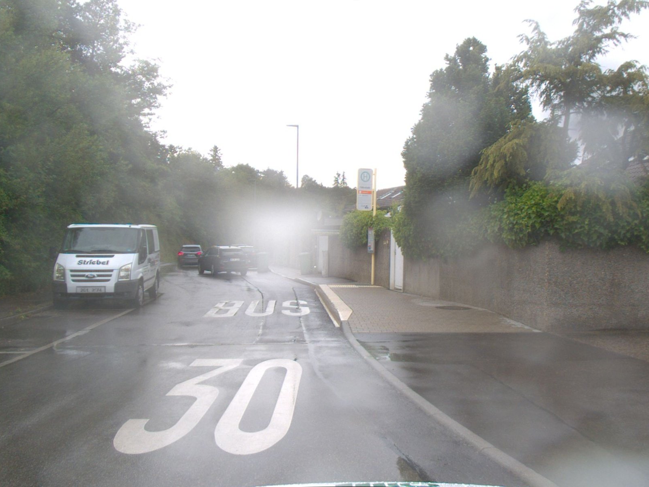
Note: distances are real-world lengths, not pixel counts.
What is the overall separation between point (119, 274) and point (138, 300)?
2.57ft

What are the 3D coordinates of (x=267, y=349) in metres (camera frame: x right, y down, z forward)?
(-0.82, 1.45, 9.46)

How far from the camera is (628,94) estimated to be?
11.4 m

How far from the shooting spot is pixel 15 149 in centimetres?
1780

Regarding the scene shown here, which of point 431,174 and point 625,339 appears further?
point 431,174

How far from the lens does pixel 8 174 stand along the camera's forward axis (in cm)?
1772

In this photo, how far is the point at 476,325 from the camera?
37.5ft

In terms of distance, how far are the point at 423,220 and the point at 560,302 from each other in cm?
576

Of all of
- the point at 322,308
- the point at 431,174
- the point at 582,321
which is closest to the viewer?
the point at 582,321

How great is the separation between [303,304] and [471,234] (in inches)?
184

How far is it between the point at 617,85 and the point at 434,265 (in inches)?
248

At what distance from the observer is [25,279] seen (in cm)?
1865

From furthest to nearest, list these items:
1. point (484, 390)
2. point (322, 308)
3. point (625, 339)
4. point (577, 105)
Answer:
point (322, 308), point (484, 390), point (577, 105), point (625, 339)

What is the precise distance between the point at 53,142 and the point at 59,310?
23.2ft

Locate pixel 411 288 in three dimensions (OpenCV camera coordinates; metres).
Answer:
(2.44, 1.19, 18.27)

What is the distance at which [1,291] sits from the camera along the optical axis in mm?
17142

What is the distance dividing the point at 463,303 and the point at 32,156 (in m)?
12.9

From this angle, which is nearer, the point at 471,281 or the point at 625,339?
the point at 625,339

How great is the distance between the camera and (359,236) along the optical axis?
75.9 ft

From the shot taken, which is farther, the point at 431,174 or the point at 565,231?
the point at 431,174

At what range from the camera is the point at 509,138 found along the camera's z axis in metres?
11.9

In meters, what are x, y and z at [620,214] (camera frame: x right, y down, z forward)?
(4.81, -0.45, 10.44)

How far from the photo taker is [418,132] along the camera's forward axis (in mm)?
14410
